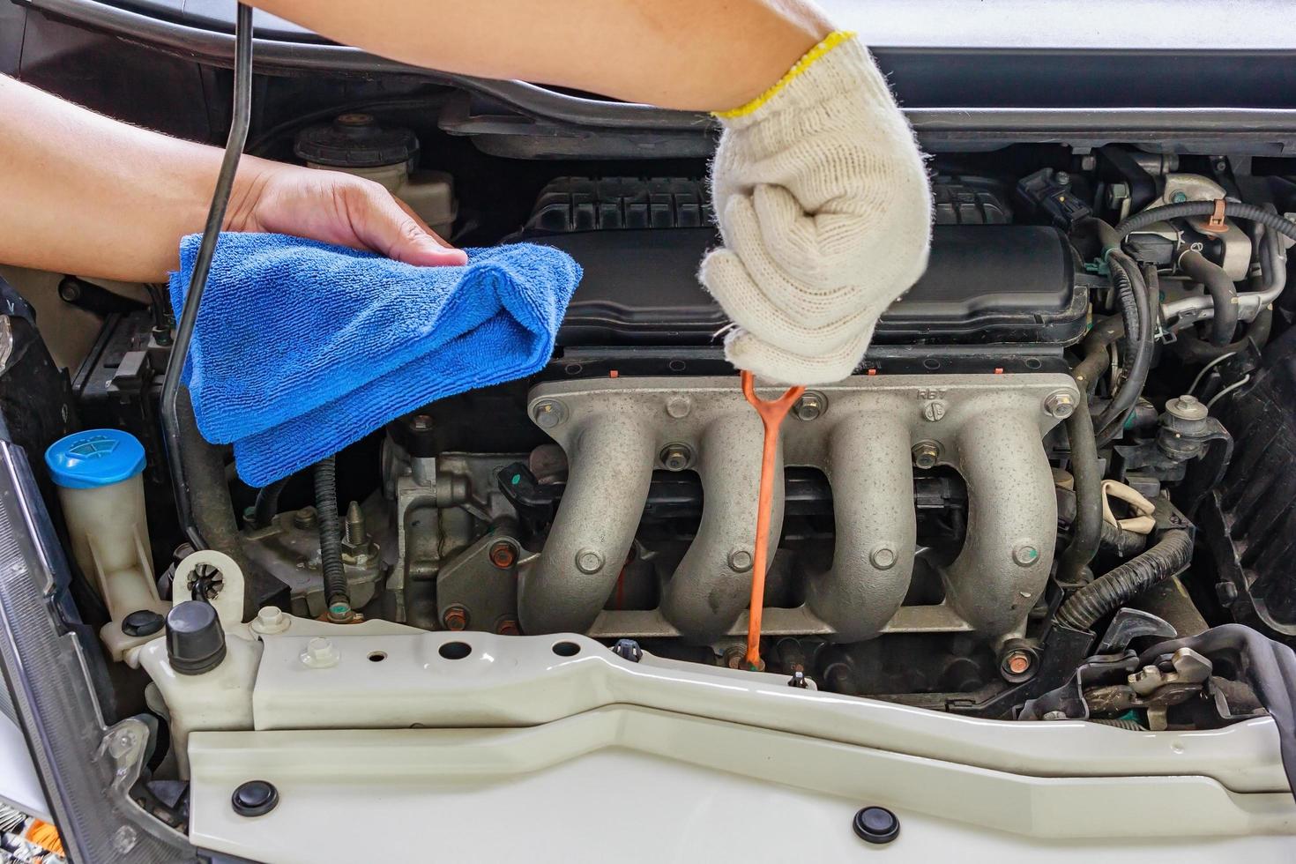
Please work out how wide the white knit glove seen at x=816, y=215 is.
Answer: Best guess: 13 centimetres.
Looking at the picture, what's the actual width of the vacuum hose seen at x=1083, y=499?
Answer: 2 centimetres wide.
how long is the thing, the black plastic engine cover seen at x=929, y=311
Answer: About 37 centimetres, I think.
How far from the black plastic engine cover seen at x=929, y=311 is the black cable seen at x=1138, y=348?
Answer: Straight line: 17 centimetres.
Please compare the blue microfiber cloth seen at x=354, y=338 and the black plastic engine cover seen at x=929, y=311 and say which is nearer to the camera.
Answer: It's the blue microfiber cloth.
